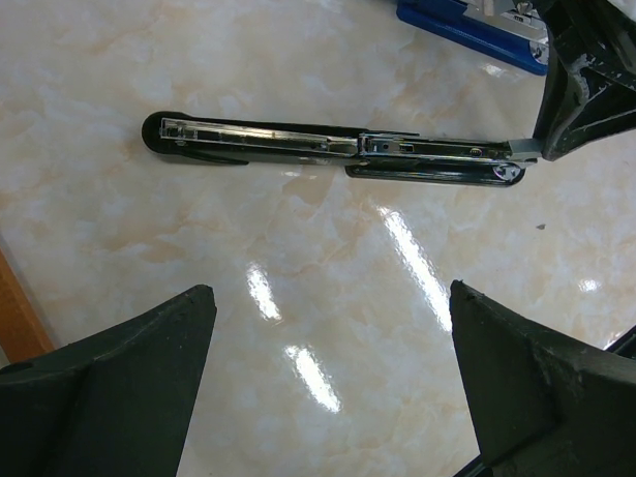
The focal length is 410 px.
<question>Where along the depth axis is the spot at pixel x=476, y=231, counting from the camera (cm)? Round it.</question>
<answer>32</answer>
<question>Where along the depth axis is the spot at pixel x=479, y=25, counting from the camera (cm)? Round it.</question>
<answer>33</answer>
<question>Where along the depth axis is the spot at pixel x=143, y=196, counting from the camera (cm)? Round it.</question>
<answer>27</answer>
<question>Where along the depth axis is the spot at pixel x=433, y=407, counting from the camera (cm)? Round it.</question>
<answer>30</answer>
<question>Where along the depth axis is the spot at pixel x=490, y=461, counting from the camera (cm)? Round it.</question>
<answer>11</answer>
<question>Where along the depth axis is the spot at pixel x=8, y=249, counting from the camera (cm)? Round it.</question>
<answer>25</answer>
